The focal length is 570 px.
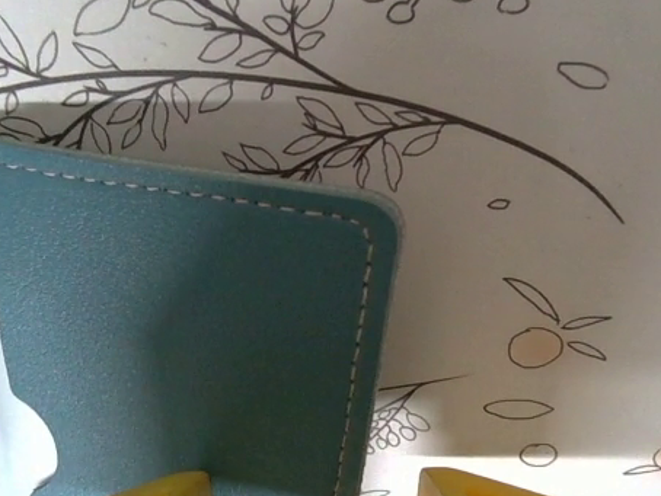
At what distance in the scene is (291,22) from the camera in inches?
2.94

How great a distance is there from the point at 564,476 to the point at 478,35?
78 millimetres

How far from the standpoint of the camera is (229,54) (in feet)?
0.251

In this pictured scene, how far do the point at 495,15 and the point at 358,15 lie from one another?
17 millimetres

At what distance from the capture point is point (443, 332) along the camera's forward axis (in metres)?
0.091

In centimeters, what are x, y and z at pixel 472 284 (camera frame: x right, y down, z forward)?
(2.2, 0.6, 8.8)

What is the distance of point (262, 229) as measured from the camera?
7.2cm

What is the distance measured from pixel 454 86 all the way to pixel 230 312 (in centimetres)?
4.3

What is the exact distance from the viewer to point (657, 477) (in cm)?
10.2

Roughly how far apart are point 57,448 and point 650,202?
9.9cm

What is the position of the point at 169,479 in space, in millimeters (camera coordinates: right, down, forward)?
(-24, 35, 83)

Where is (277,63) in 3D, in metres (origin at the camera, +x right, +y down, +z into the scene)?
(-0.007, -0.024, 0.077)

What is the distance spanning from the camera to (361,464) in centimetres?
8.5

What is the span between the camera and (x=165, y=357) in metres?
0.081

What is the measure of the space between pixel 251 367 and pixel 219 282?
13 millimetres

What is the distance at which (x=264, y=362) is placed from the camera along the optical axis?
7.9 cm

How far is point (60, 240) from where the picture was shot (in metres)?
0.077

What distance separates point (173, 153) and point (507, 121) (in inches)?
1.84
